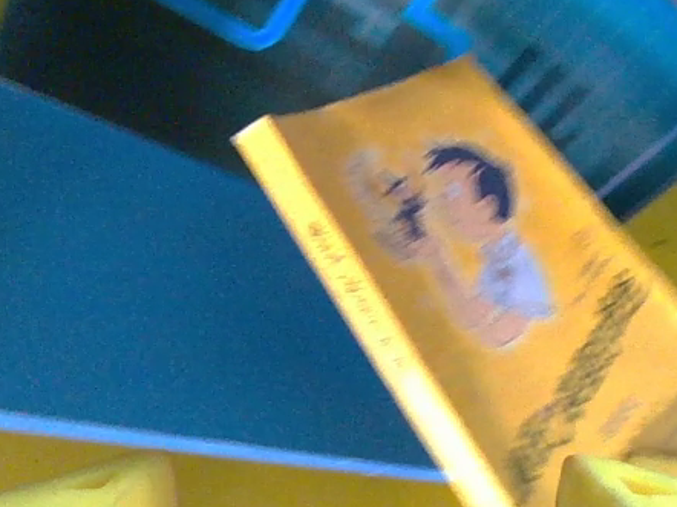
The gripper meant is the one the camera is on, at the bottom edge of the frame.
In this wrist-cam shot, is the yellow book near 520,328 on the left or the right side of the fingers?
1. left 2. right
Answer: 2
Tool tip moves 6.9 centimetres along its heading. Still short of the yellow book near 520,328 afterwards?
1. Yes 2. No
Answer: 1
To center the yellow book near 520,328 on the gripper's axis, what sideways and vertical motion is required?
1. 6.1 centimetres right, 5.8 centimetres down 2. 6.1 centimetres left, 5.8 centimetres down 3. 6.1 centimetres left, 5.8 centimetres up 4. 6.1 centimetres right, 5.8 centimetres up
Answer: 1
